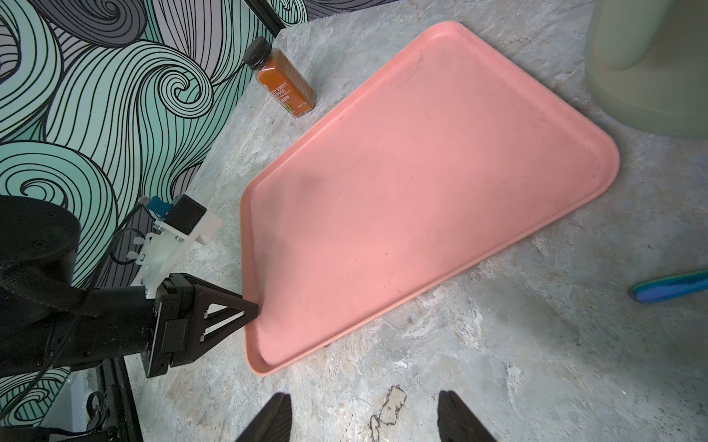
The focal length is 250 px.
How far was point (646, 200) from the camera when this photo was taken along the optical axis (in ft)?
0.52

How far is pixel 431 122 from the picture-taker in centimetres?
26.4

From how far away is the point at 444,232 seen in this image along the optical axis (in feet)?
0.73

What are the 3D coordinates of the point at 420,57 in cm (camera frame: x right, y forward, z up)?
(7.6, 29.9, 18.3)

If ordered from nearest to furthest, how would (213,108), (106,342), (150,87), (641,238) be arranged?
(641,238), (106,342), (150,87), (213,108)

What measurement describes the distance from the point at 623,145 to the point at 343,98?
0.31 metres

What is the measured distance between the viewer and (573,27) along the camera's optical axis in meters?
0.22

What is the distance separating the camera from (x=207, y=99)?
581mm

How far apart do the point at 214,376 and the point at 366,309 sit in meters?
0.24

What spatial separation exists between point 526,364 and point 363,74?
35.9cm

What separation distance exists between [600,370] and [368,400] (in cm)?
16.6

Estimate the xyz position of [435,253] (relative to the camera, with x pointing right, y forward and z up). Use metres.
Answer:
(0.070, 0.222, -0.028)

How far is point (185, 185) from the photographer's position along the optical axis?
1.950 feet

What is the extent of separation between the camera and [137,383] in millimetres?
413

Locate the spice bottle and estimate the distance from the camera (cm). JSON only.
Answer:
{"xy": [286, 83], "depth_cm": 36.9}

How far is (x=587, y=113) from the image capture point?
0.639 feet

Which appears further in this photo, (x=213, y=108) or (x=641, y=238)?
(x=213, y=108)

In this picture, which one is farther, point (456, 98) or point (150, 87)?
point (150, 87)
